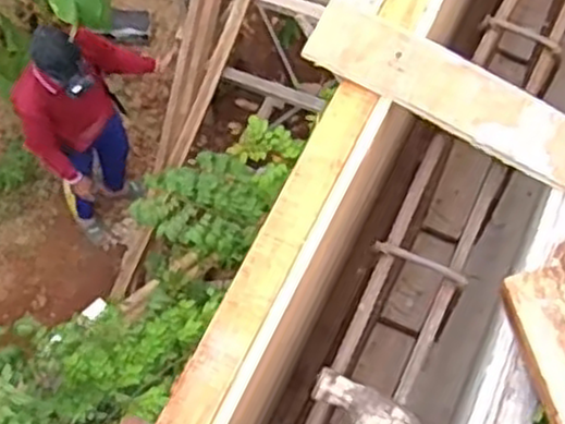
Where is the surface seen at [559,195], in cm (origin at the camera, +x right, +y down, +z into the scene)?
(25.6, -1.5, 75.9)

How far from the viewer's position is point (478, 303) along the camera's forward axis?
100.0cm

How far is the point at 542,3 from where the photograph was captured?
1149mm

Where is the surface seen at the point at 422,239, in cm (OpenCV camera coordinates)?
(17.7, 3.4, 102.8)

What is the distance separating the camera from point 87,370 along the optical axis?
2.045m

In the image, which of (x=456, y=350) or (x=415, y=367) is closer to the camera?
(x=415, y=367)

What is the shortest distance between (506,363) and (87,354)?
155.9cm

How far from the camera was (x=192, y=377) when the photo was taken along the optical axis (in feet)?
2.149

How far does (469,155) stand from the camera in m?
1.041

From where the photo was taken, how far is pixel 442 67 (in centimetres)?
76.1

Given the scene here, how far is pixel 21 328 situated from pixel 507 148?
1.767m

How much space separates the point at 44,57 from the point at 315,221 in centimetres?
228.9

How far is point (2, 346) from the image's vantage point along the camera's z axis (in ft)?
7.160

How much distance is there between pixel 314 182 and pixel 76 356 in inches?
59.88

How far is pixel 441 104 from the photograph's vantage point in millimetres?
751

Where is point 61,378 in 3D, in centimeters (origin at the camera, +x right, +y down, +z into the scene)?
(-56.2, 42.3, 205.3)

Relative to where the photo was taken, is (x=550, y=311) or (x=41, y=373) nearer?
(x=550, y=311)

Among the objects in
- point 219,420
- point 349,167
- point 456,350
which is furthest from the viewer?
point 456,350

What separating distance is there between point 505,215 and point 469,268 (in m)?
0.082

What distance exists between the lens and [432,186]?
1.043 meters

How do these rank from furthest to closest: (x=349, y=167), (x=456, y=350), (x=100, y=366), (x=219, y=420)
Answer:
(x=100, y=366) → (x=456, y=350) → (x=349, y=167) → (x=219, y=420)

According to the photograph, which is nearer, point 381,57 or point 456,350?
point 381,57

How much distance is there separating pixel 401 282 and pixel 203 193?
1.549 meters
